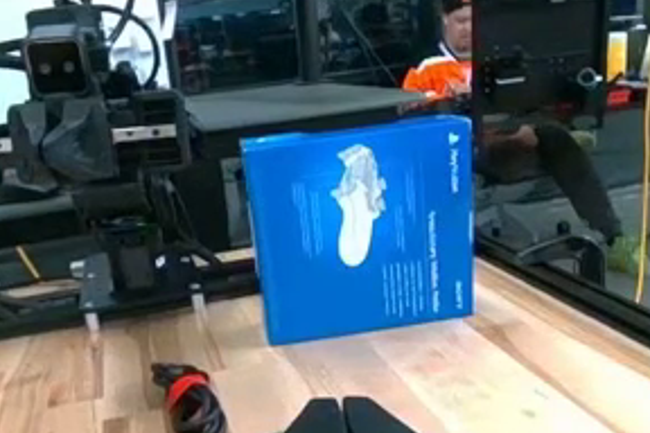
Operator: Before I pick it up, is the large bright blue box wider than 30cm? Answer in JSON.
Robot: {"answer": false}
Operator: If I'm looking through this camera, how far away is the large bright blue box, in cm? Round it. Answer in JSON.
Robot: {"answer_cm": 60}
